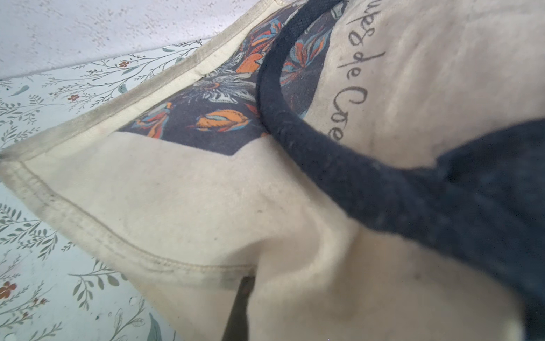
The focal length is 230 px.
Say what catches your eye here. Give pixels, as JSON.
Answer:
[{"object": "navy handle", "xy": [311, 151]}]

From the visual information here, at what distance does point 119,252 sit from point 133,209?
1.5 cm

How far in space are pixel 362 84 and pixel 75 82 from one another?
0.446 metres

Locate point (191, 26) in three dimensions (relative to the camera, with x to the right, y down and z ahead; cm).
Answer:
(-15.7, -26.1, 43.6)

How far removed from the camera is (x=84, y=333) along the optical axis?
7.63 inches

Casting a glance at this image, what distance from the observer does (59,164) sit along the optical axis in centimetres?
11.5

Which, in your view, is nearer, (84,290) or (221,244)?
(221,244)

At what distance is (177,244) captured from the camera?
3.41 inches

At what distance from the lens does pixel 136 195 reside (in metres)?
0.096

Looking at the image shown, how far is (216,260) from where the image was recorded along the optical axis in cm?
8.4

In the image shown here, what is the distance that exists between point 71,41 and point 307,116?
0.495 m

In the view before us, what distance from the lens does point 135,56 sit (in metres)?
0.393

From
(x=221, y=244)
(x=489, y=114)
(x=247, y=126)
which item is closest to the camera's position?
(x=489, y=114)

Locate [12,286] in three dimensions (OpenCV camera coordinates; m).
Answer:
(-0.232, 0.097, 0.210)

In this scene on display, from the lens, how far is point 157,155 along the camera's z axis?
107 millimetres

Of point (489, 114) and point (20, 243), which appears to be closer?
point (489, 114)

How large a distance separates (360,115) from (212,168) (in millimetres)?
64

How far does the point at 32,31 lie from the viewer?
36.1cm
